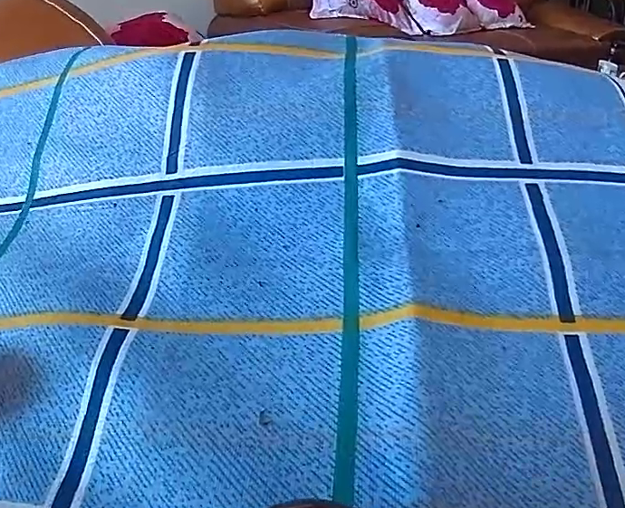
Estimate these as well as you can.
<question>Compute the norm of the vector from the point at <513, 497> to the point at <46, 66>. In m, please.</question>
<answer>0.316 m</answer>
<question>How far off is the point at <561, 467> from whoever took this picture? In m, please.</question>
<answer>0.135 m</answer>
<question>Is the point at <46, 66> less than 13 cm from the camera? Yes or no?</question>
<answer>no</answer>
